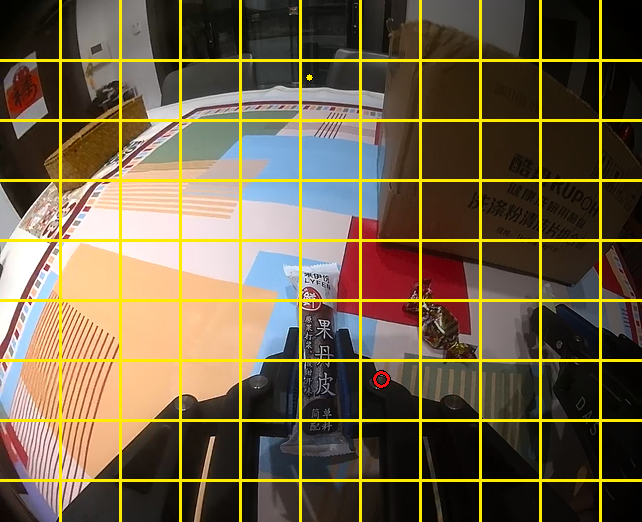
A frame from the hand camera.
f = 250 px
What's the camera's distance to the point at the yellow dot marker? Approx. 1113mm
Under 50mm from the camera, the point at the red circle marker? No
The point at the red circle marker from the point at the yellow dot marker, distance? Approx. 1573mm
